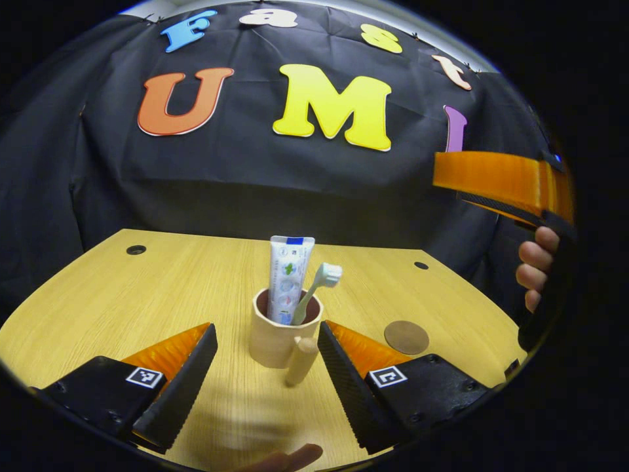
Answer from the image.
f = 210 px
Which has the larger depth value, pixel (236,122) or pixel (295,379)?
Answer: Pixel (236,122)
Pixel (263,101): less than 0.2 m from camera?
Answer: No
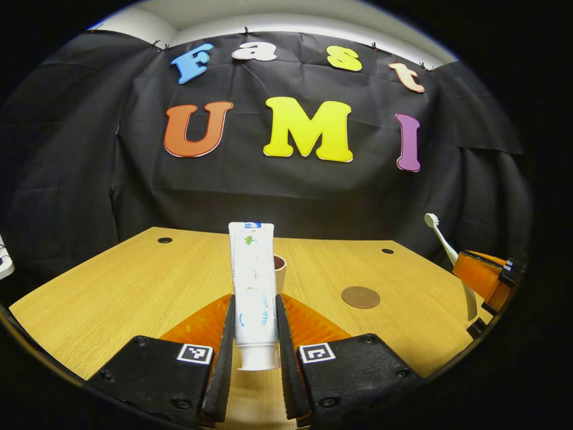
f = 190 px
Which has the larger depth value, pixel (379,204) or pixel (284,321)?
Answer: Pixel (379,204)
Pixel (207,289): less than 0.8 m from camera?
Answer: Yes
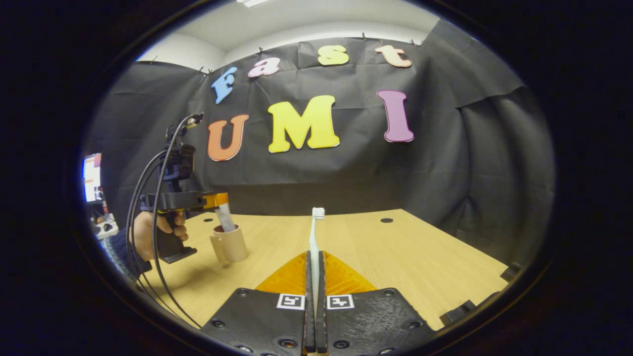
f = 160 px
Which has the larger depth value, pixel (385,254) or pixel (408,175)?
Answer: Pixel (408,175)
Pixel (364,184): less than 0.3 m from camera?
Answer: No
